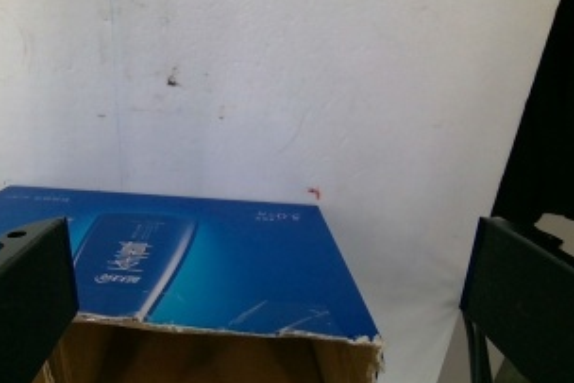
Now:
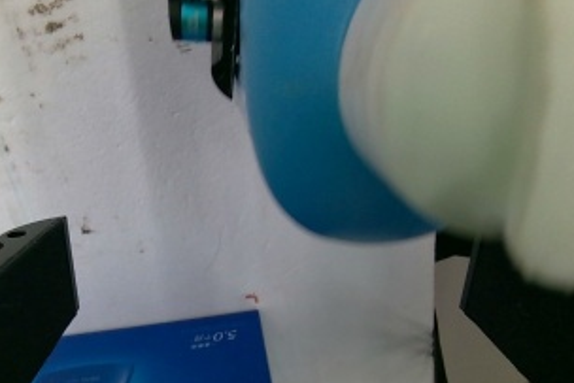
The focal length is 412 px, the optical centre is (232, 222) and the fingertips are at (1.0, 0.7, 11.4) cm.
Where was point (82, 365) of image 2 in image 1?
[145, 212]
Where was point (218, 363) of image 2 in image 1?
[281, 236]
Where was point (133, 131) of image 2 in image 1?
out of view
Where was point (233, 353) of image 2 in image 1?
[296, 230]
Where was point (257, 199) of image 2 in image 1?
[350, 88]
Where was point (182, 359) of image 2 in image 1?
[246, 226]
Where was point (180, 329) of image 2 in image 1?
[241, 205]
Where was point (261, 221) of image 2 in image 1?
[346, 113]
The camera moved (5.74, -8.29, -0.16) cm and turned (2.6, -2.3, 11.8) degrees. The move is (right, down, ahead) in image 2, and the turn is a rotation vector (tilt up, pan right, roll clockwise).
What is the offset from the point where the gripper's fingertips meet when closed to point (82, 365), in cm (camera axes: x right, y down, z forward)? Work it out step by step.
In image 1: (145, 212)
Lens distortion: small
Corrected for the turn = (145, 212) rotated by (-2.6, 2.3, -11.8) degrees = (164, 247)
Disparity in y = 247 − 365 = -118 px
Pixels from centre = 247 − 222 = 25 px
Depth = (focal length × move down − pixels from centre × move ahead) ÷ disparity = (412 × (-8.29) − 25 × (-0.16)) ÷ (-118) = (-3415.48 − (-4)) ÷ (-118) = -3411.48 ÷ (-118) = 28.9 cm
Right of the camera = (x − centre x) × depth ÷ focal length = (82 − 232) × 28.9 ÷ 412 = -10.5 cm
Down from the camera = (y − centre y) × depth ÷ focal length = (365 − 222) × 28.9 ÷ 412 = 10.0 cm
From the fingertips = (right, down, depth) − fingertips = (-10.5, 10.0, 28.9) − (1.0, 0.7, 11.4) = (-11.5, 9.3, 17.5) cm
Between the fingers? no
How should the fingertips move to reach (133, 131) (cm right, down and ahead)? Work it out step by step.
In image 1: out of view, so can't triangulate
Depth ≈ 27.6 cm
Right of the camera = (x − centre x) × depth ÷ focal length = (133 − 232) × 27.6 ÷ 412 = -6.6 cm
Down from the camera = (y − centre y) × depth ÷ focal length = (131 − 222) × 27.6 ÷ 412 = -6.1 cm
From the fingertips = (right, down, depth) − fingertips = (-6.6, -6.1, 27.6) − (1.0, 0.7, 11.4) = (-7.6, -6.8, 16.2) cm
Between the fingers? no
